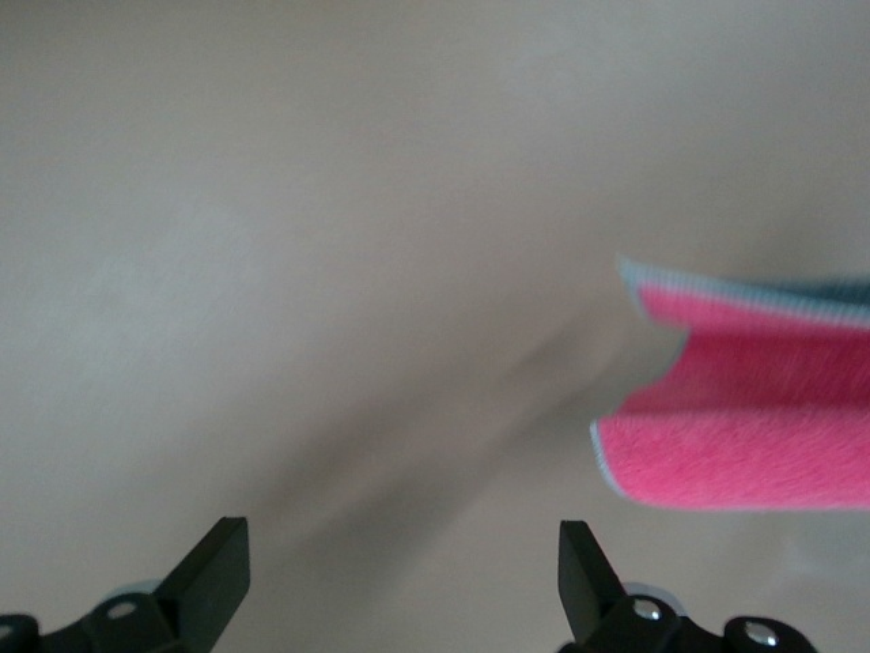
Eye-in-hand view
Is the towel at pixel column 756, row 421 left or right of the robot hand? right
Along the gripper frame's vertical axis, how far is the towel from where the gripper points? Use centimeters. 0.9 up
How far past the fingertips, in the pointing direction, is the towel? Use centimeters. Number only. 9.9
